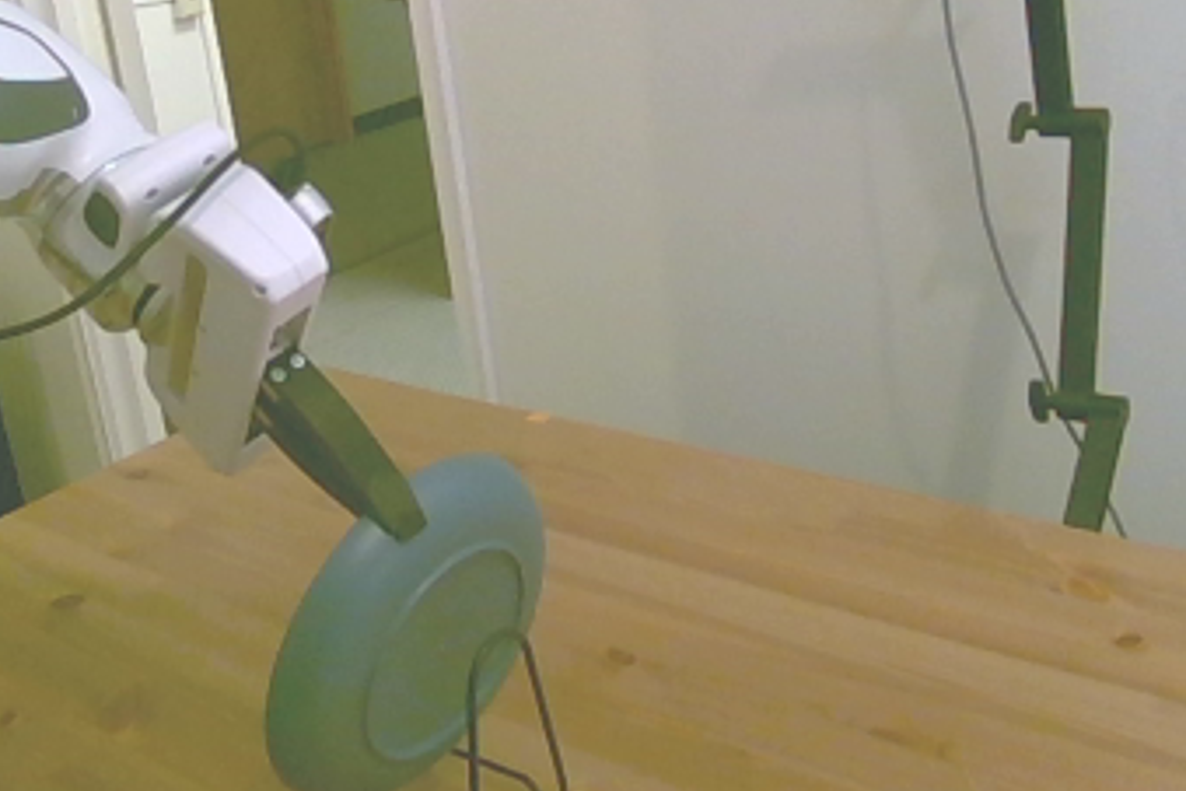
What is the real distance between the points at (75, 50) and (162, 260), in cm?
14.2
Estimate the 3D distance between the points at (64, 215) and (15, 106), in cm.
7.1
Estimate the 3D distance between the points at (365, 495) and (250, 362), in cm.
8.1
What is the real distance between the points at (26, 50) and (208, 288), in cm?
13.9
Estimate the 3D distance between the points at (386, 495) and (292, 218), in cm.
13.9
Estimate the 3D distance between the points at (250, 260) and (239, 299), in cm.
2.7
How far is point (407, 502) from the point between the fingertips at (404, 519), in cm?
1.0
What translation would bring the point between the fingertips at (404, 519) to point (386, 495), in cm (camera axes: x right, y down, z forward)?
-0.8, -1.3, -0.6
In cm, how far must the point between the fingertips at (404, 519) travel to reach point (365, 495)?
2.4
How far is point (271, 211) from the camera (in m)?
0.602
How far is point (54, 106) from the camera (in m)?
0.625
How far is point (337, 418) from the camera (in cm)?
64.5
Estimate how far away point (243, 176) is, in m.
0.613
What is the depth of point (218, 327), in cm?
63.4
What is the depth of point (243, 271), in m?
0.584
